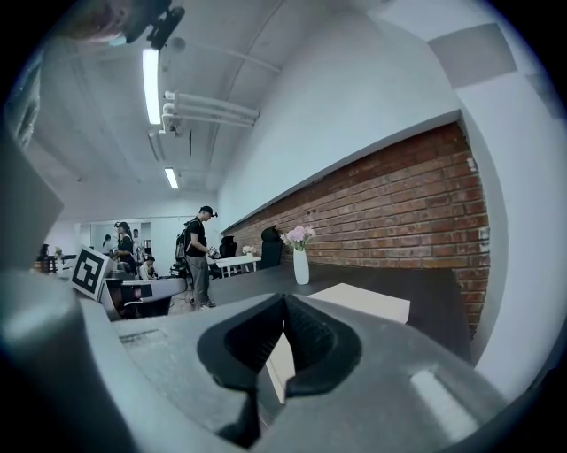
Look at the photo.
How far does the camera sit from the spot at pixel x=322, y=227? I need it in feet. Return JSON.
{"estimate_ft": 3.5}

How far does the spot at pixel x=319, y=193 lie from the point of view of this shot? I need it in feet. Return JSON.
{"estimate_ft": 3.5}

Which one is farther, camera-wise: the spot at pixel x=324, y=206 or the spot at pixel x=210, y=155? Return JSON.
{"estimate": "spot at pixel x=210, y=155"}

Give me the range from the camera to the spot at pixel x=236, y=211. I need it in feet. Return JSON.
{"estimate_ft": 8.3}

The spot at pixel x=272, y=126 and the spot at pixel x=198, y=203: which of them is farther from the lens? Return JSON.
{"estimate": "spot at pixel x=198, y=203"}

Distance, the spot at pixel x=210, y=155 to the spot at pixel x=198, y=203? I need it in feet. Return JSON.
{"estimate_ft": 7.5}

